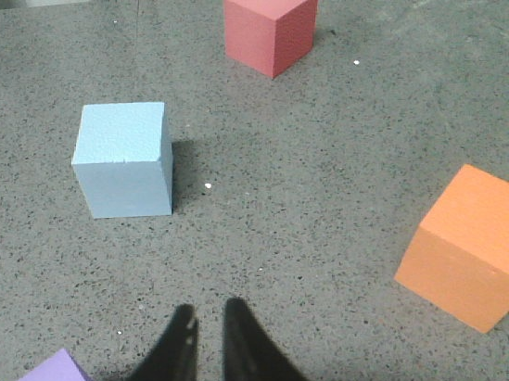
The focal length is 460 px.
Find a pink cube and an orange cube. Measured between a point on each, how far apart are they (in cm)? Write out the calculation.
Pink cube: pixel (269, 34), depth ~ 40.1 cm
Orange cube: pixel (454, 264), depth ~ 25.3 cm
Gap across the image ~ 20.2 cm
Depth gap = 40.1 - 25.3 = 14.8 cm
Straight-line distance = sqrt(gap across the image**2 + depth gap**2) = sqrt(20.2**2 + 14.8**2) = 25.0 cm
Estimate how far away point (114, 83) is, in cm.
44.5
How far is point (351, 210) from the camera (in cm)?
33.6
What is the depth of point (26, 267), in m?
0.325
